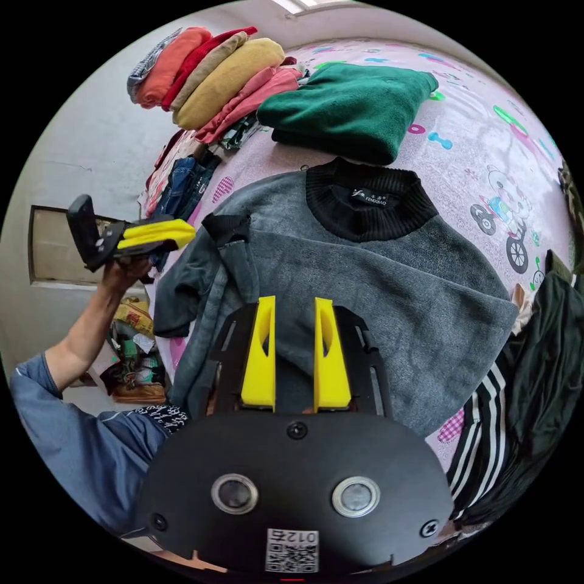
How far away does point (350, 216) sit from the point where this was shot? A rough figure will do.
around 24 cm

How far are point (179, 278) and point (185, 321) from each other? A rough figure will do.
around 15 cm

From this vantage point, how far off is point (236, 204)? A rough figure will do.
around 32 cm

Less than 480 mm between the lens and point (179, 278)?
yes

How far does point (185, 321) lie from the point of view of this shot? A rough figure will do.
around 43 cm

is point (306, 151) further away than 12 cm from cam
yes

